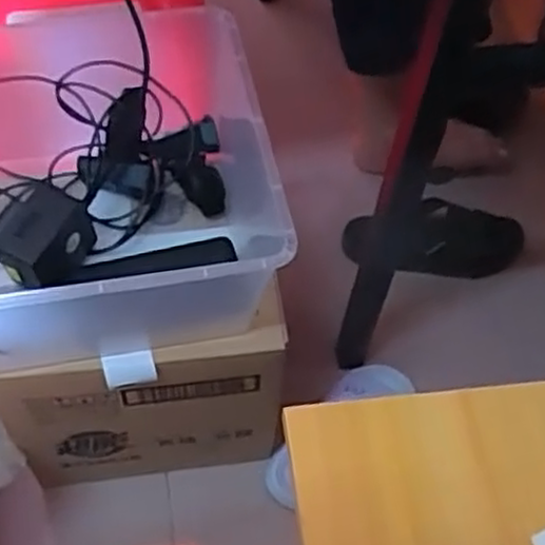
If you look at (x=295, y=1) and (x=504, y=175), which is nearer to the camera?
(x=504, y=175)

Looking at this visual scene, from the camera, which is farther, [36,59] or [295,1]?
[295,1]

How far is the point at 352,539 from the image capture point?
39.3cm

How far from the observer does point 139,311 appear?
60.6 cm

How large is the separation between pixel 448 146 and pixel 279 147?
1.028ft

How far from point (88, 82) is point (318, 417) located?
0.47m

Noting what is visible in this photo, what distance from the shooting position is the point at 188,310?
630 millimetres

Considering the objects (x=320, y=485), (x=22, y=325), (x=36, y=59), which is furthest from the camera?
(x=36, y=59)

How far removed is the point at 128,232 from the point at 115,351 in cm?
13.8

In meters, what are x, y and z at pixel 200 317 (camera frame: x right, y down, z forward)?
(-0.062, 0.039, 0.660)

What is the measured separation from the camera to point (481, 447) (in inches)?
16.90

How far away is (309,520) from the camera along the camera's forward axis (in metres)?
0.39

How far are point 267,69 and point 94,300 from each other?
88.4 cm

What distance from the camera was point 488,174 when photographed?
121.3cm

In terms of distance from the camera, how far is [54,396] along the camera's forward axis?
71.1cm

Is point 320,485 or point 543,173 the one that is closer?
point 320,485

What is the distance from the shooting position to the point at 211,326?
0.70 m

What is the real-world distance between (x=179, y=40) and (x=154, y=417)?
0.37 metres

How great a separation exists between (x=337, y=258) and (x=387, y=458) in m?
0.90

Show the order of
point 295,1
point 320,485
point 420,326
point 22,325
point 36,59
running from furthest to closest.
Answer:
point 295,1
point 420,326
point 36,59
point 22,325
point 320,485

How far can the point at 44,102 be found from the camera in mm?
758

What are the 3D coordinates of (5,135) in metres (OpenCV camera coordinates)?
(-0.271, -0.138, 0.786)

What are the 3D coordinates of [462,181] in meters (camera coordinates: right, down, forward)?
(0.302, -0.143, 1.235)
